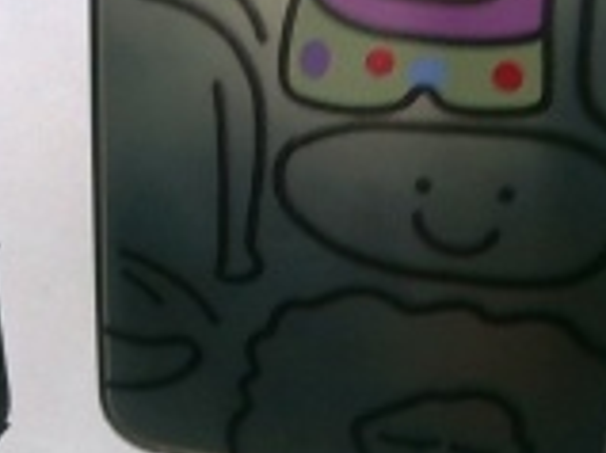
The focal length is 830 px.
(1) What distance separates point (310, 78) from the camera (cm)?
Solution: about 10.7 cm
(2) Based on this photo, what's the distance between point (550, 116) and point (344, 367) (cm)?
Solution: about 4.5 cm
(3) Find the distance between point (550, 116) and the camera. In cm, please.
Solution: about 10.2 cm
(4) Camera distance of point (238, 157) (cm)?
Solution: about 11.3 cm
